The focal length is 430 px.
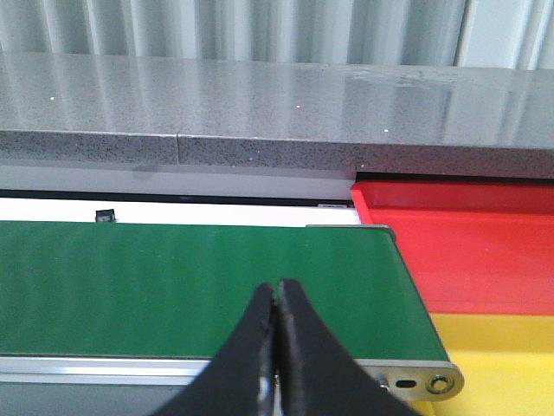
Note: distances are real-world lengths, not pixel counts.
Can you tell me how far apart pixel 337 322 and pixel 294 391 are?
211 millimetres

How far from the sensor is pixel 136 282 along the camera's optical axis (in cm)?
30.4

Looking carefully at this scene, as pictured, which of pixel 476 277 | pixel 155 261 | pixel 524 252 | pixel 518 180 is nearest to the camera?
pixel 155 261

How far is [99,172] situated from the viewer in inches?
21.92

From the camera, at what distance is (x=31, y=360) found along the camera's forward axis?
244 mm

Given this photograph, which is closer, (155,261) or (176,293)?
(176,293)

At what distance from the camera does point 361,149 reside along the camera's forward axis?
51.5 centimetres

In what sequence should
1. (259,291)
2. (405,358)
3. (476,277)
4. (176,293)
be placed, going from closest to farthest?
(259,291) < (405,358) < (176,293) < (476,277)

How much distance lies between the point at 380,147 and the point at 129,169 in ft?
1.043

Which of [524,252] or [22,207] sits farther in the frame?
[22,207]

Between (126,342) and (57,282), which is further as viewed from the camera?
(57,282)

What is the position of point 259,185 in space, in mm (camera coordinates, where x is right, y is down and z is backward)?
(-20, -17, -563)

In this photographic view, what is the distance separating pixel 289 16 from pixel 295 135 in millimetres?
556

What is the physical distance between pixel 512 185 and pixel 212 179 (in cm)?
37.9

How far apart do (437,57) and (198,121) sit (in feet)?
2.339

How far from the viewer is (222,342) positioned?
0.838 ft

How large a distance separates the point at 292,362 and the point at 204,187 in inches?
19.67

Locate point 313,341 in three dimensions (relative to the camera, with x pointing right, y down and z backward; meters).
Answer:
(0.008, 0.028, -0.082)

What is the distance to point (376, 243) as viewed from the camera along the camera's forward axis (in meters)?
0.356

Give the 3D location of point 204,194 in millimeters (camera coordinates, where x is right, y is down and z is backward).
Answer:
(-94, -4, -572)

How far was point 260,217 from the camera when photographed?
1.763 feet

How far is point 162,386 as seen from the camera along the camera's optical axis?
25.0cm

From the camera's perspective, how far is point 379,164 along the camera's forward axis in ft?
1.714
